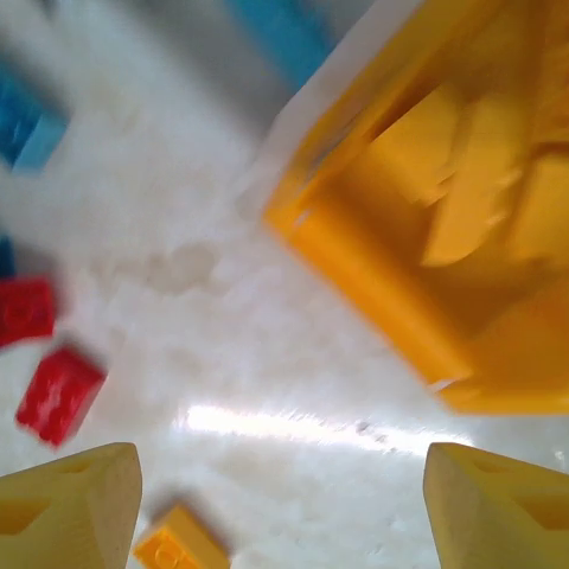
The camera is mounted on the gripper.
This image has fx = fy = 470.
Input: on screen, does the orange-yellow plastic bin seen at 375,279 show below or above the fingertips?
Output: above
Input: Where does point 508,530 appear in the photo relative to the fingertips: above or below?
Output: below
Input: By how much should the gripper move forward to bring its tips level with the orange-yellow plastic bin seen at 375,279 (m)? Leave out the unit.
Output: 0.097
